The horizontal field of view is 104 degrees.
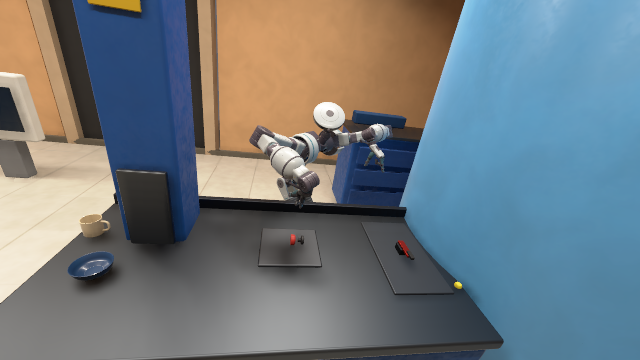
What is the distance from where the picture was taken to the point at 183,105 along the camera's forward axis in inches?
45.30

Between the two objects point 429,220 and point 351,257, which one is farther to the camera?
point 429,220

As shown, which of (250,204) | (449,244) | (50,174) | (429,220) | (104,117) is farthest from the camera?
(50,174)

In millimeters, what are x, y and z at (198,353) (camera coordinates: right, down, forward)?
(-408, 582, 846)

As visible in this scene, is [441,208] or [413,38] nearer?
[441,208]

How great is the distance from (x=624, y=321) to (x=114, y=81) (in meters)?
2.069

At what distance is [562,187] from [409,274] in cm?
73.4

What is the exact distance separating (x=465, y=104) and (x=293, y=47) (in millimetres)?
3584

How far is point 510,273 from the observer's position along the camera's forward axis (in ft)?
3.678

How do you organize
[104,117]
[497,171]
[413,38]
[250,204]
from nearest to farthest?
1. [104,117]
2. [497,171]
3. [250,204]
4. [413,38]

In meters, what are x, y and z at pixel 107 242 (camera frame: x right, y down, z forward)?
(-1.035, 0.305, 1.227)

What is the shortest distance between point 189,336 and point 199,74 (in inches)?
169.15

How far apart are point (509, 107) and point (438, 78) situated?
165.29 inches

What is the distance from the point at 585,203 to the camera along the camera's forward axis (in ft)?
2.956

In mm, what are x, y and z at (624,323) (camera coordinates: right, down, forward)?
(1095, 516, 906)

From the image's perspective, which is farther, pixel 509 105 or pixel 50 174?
pixel 50 174

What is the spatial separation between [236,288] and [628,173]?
4.842ft

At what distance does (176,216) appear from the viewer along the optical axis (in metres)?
1.237

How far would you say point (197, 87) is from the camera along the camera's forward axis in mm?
4257

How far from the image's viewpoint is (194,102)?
4353 millimetres

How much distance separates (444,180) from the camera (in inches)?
55.31

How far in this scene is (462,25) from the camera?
1.428 m

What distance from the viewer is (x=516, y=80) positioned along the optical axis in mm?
1040
